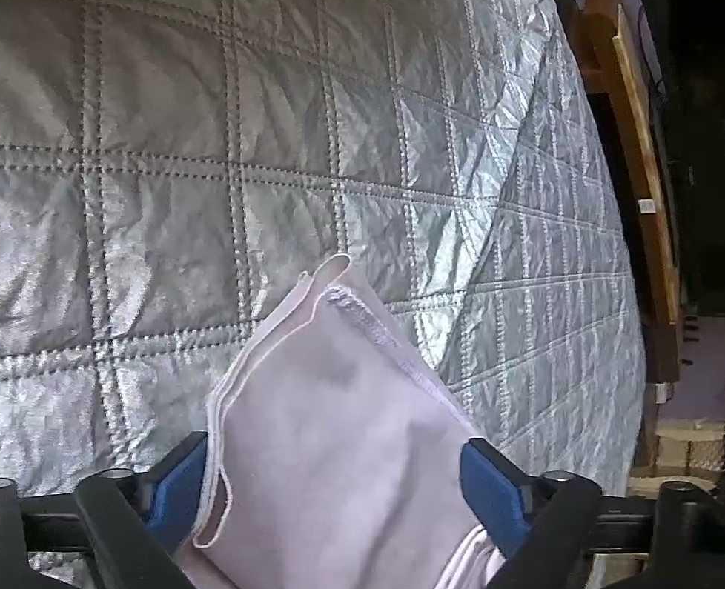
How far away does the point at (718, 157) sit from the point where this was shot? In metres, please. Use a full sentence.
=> The point at (718, 157) lies at roughly 1.085 metres from the camera.
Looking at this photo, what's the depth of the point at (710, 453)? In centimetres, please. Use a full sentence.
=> The point at (710, 453) lies at roughly 185.2 centimetres from the camera.
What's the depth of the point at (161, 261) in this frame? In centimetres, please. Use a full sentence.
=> The distance between the lens and the point at (161, 261) is 14.6 centimetres.
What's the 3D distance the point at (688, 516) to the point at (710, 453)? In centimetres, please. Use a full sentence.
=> The distance separating the point at (688, 516) and the point at (710, 453) is roughly 230.8 centimetres.
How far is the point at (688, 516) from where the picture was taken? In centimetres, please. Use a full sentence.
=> The camera sees the point at (688, 516) at a depth of 7.7 centimetres.
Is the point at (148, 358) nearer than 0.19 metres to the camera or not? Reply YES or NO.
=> YES
